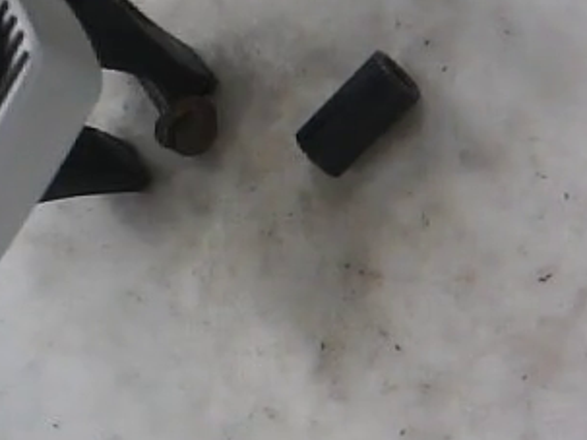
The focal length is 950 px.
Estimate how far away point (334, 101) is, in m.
0.266
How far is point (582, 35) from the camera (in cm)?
24.8
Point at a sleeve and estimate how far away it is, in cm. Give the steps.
Pixel: (359, 113)
Edges: (312, 161), (404, 69)
Size in pixels = √((404 - 312)² + (161 - 69)²) = 130 px
True size ≈ 3.6 cm
Depth = focal length · true size / size in pixels = 950 · 3.6 / 130 = 26.3 cm
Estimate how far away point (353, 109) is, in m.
0.262
